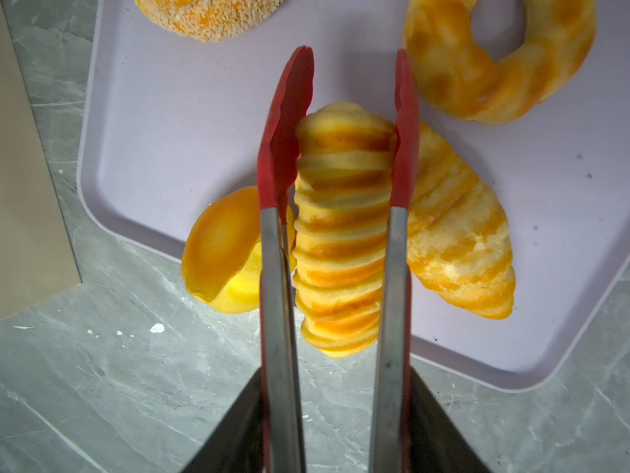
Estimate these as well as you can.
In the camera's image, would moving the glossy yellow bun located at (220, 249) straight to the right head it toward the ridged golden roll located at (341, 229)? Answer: Yes.
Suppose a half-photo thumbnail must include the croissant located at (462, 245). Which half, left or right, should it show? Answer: Right.
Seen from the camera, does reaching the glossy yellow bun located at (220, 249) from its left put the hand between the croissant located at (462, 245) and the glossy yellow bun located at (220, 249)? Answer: No.
